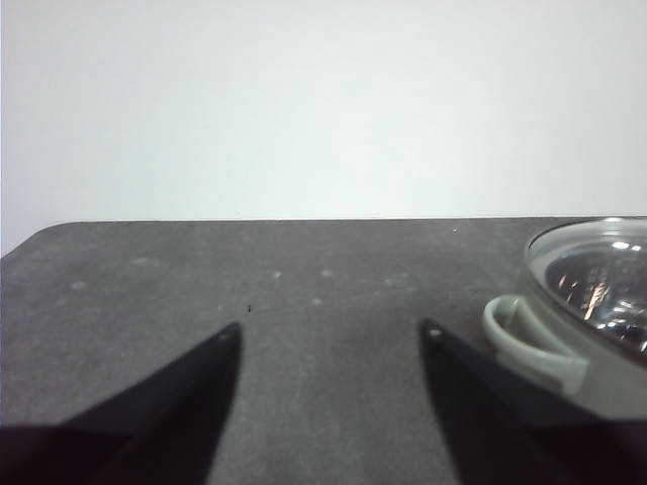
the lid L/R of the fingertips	right
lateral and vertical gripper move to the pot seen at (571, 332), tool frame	5 inches to the right, 3 inches down
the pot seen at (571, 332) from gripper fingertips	7 inches
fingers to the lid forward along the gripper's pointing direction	9 inches
